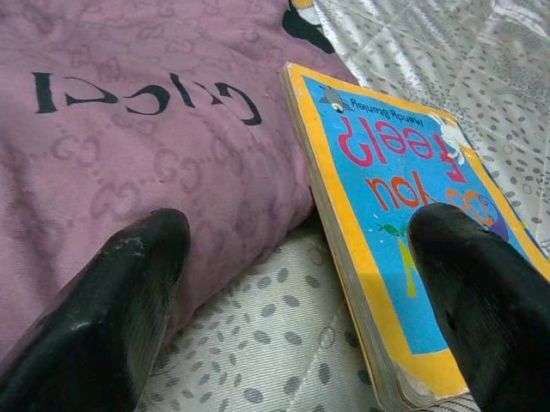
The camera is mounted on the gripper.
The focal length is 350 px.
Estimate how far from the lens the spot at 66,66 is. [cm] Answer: approximately 14.7 centimeters
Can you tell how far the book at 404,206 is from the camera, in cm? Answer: approximately 18.6 centimeters
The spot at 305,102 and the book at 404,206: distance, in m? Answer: approximately 0.079 meters
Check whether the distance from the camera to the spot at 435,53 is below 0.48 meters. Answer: yep
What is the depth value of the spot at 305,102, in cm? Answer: approximately 19.6 centimeters
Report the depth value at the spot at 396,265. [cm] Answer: approximately 15.4 centimeters
